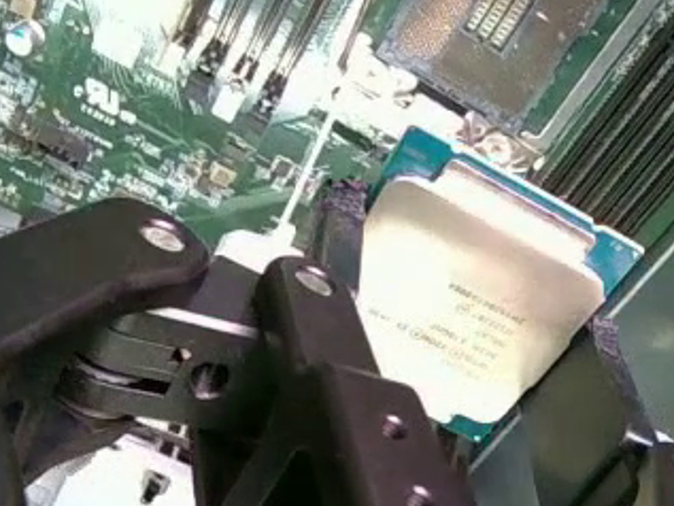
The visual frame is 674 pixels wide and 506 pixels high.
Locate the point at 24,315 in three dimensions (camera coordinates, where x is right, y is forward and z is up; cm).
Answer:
(-3.1, 8.5, -0.6)

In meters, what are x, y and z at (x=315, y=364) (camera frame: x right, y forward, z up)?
(-0.002, 0.093, -0.012)

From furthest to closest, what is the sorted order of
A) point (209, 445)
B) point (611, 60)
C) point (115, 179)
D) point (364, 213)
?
point (115, 179)
point (611, 60)
point (364, 213)
point (209, 445)

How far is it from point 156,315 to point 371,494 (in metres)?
0.039

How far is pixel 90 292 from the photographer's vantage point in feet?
0.303

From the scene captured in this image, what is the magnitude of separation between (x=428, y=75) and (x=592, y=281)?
0.134 metres

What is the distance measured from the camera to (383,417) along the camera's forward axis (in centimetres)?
8.7

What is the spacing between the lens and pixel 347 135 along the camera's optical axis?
0.279 m

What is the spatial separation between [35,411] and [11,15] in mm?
207

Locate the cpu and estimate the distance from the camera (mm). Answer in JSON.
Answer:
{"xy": [451, 290], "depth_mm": 147}

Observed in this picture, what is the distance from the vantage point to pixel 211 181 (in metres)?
0.292

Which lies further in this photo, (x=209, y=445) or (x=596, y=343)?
(x=596, y=343)

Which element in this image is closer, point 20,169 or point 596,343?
point 596,343

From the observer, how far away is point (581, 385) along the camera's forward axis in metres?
0.143

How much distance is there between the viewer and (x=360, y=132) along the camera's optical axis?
0.913ft

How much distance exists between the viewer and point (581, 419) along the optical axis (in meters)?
0.139

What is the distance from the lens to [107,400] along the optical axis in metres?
0.103
